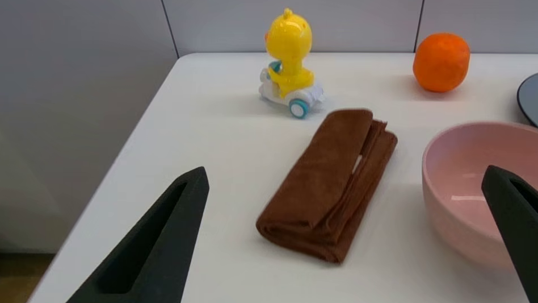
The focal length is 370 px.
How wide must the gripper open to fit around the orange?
7.1 cm
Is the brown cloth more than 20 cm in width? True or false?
false
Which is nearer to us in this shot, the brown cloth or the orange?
the brown cloth
